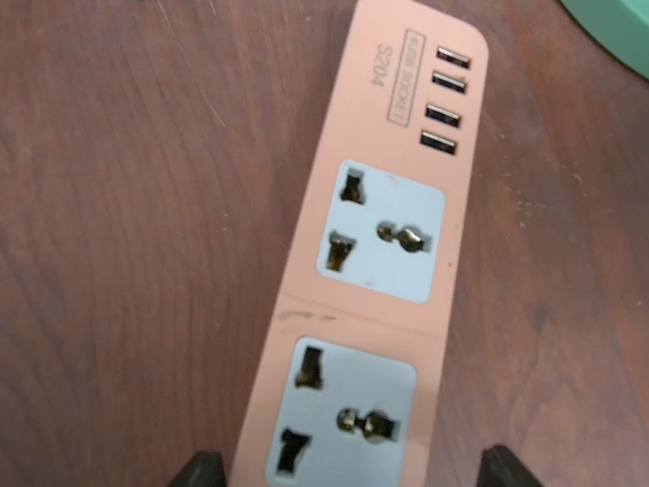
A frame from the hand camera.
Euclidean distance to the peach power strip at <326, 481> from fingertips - 1.2 cm
